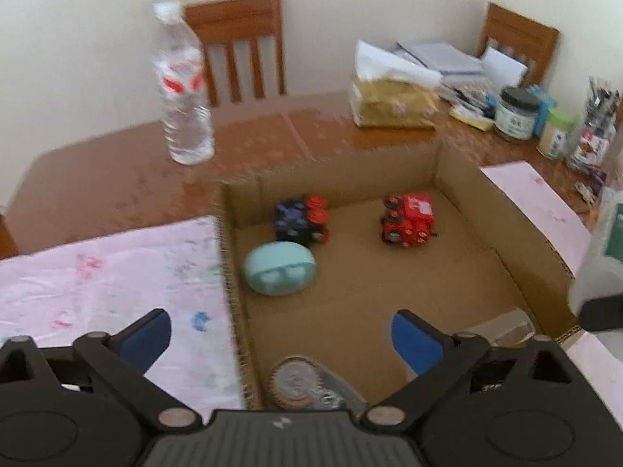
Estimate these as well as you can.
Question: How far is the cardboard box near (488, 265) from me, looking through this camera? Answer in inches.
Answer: approx. 11.5 inches

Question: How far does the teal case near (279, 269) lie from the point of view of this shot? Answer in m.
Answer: approx. 0.285 metres

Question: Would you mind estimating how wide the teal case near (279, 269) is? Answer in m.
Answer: approx. 0.059 metres

